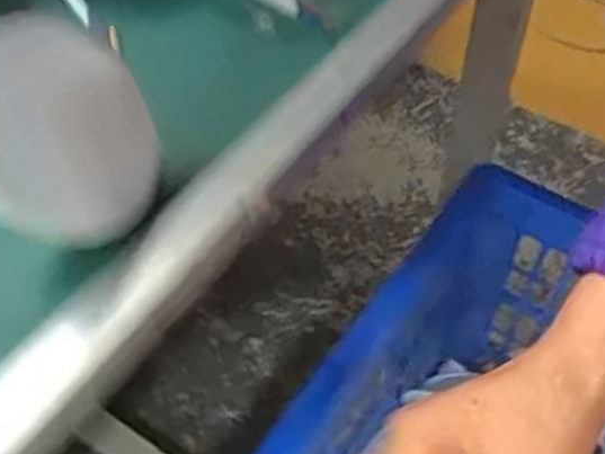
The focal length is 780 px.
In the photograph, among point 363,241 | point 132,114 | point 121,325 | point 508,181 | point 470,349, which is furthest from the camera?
point 363,241

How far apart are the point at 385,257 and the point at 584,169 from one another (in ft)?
1.26

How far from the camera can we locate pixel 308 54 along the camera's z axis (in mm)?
338

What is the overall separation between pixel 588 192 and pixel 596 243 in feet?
3.39

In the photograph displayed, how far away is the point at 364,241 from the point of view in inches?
48.75

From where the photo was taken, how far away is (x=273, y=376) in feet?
3.61

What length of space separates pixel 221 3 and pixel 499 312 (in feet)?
2.00

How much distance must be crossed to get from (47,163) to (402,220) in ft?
3.41

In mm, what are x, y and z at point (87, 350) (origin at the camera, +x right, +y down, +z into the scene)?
(-68, 39, 251)

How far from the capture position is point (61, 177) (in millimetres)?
258

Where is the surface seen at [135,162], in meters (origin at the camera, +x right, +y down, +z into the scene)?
(-0.059, -0.023, 0.276)

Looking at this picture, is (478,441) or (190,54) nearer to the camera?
(478,441)

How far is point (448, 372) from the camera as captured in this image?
38.17 inches

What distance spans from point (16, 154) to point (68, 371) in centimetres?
7.0

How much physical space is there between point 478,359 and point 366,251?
344mm

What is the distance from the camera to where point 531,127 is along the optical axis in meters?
1.34

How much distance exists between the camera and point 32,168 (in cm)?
25.1

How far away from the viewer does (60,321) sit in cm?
25.7

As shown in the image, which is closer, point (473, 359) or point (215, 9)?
point (215, 9)

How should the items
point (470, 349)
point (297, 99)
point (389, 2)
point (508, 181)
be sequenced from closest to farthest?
point (297, 99)
point (389, 2)
point (508, 181)
point (470, 349)

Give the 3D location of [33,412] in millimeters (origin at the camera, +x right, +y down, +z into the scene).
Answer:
(-81, 56, 240)

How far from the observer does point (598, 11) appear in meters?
1.62

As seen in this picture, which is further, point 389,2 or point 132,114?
point 389,2
